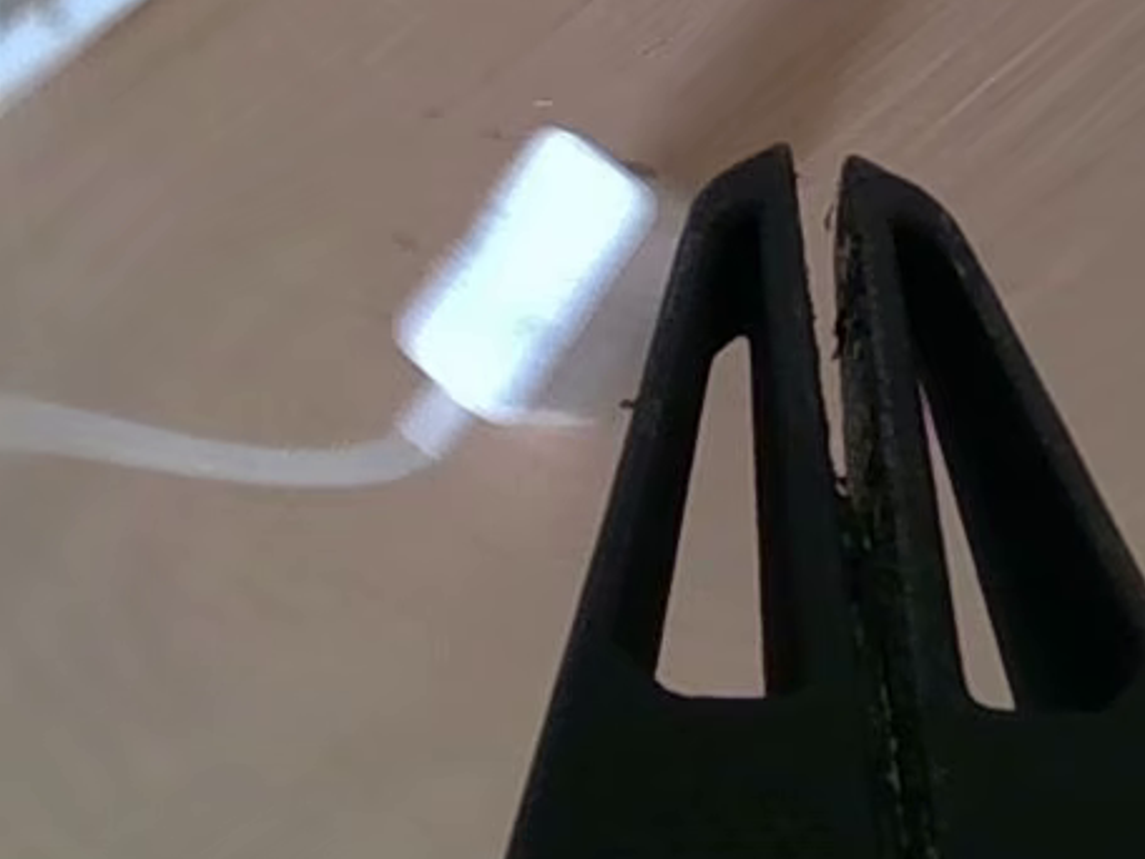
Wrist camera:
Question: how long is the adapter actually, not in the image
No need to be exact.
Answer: Approximately 6 centimetres.

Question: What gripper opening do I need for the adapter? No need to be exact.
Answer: 3 centimetres, roughly.

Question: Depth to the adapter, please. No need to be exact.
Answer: Its depth is about 33 centimetres.

